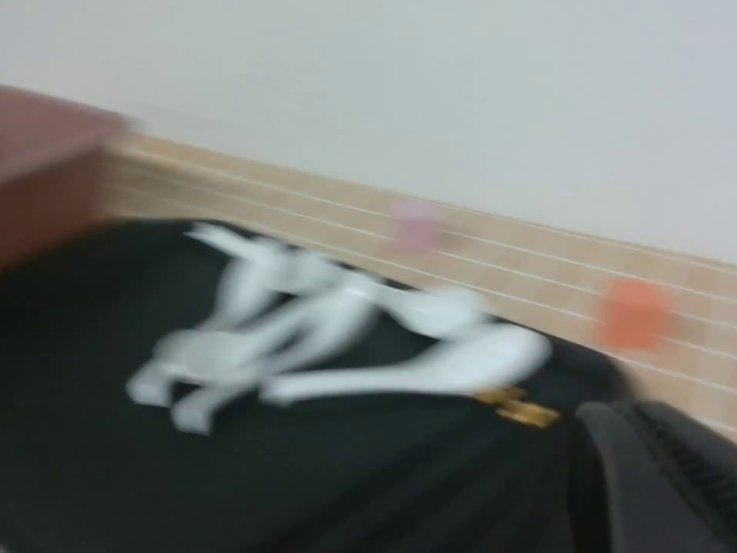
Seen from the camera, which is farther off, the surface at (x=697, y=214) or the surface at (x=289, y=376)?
The surface at (x=697, y=214)
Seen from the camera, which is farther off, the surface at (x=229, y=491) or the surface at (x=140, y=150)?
The surface at (x=140, y=150)
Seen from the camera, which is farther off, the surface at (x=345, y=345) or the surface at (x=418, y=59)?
The surface at (x=418, y=59)
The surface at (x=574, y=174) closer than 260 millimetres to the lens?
No
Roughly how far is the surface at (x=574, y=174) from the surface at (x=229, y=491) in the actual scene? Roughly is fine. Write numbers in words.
Four hundred seventeen millimetres
